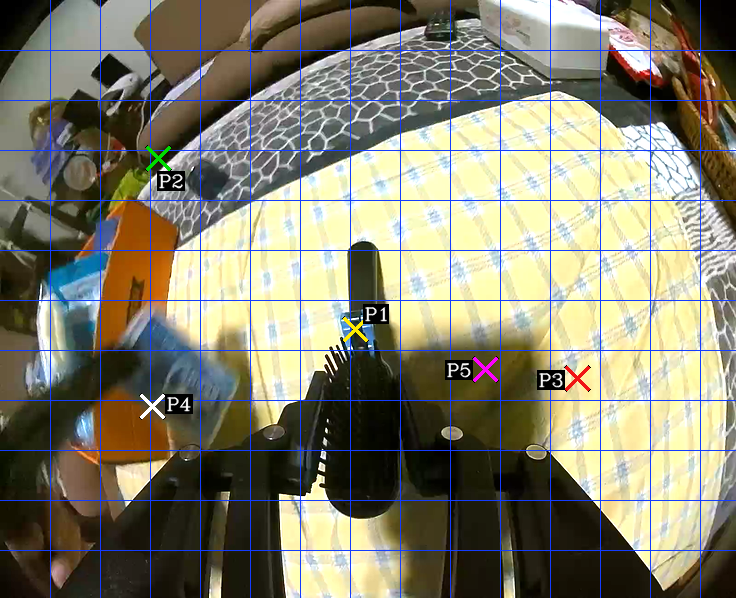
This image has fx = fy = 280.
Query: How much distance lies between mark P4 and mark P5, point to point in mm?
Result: 209 mm.
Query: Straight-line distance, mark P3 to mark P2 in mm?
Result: 1301 mm.
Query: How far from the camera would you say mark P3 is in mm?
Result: 133 mm.
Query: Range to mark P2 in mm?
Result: 789 mm.
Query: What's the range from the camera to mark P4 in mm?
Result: 134 mm.
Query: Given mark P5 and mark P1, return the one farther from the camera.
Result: Mark P5.
